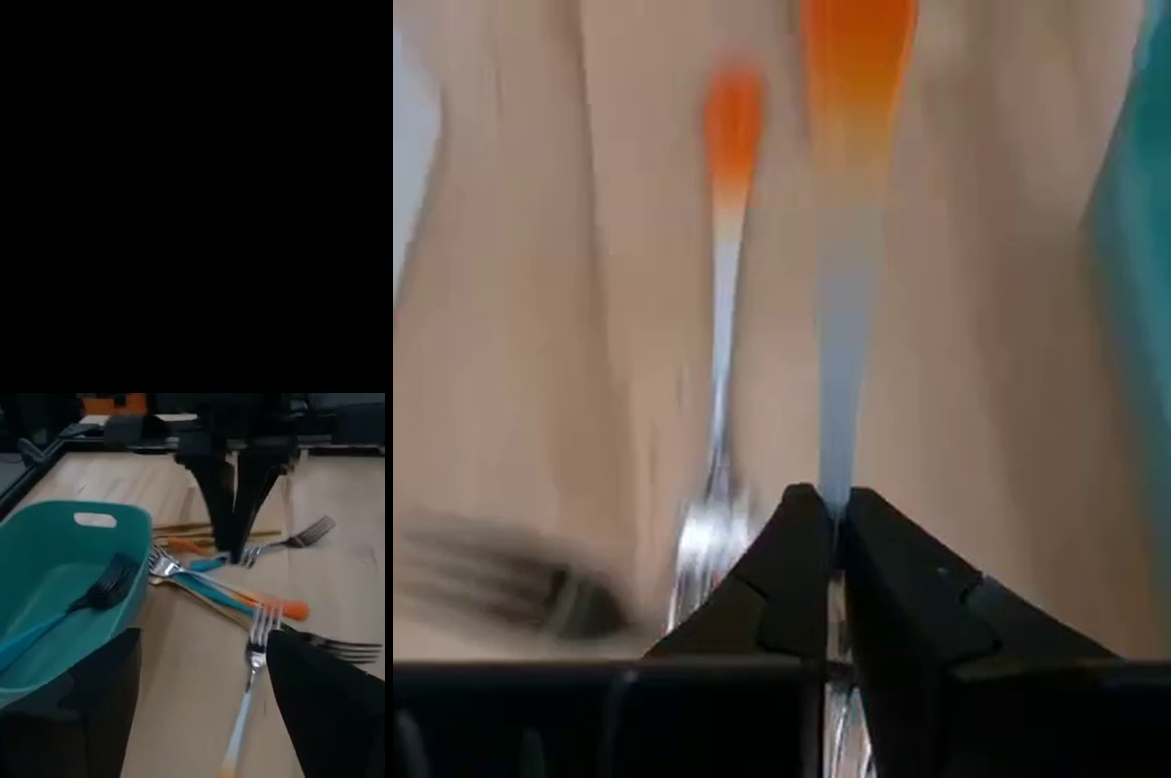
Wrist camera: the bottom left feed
1. What's the left-right separation from the fingertips to the teal fork at (48, 624)?
Left by 133 mm.
2. Is the orange-handled fork at (238, 727) on the gripper's right or left side?
Right.
3. With 90 mm more along my pointing direction, would I still be short of the teal fork at (48, 624)? (Y/N)
Y.
4. vertical offset of the orange-handled fork at (238, 727) from the tool axis in the gripper frame?
Down by 129 mm.
5. With 70 mm more along my pointing direction, would I still be short of the orange-handled fork at (238, 727)? (Y/N)
Y.
